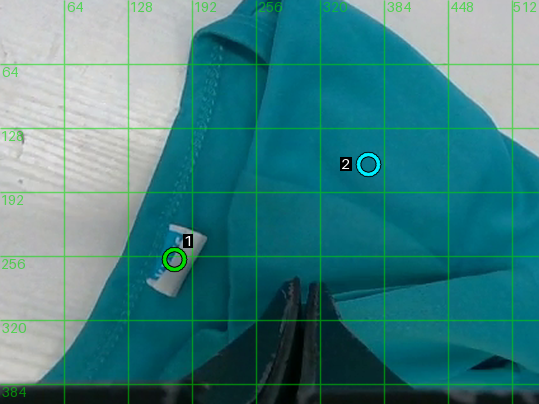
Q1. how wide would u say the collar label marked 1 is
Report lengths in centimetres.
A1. 1.2 cm

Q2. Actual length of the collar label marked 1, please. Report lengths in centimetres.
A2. 2.6 cm

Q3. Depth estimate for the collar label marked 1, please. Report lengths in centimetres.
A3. 18.4 cm

